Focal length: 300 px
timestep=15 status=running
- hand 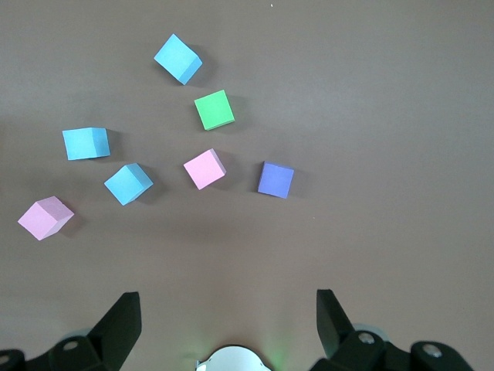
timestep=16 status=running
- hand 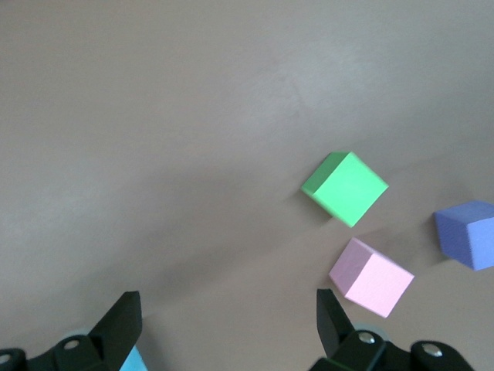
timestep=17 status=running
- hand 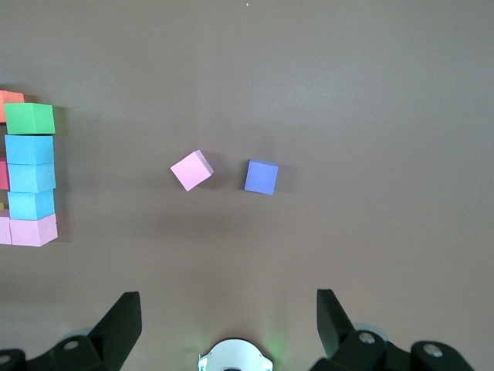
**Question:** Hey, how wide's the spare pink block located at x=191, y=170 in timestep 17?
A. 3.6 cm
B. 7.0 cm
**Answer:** B. 7.0 cm

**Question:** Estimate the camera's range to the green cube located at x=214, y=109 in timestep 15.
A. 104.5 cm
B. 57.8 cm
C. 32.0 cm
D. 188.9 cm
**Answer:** B. 57.8 cm

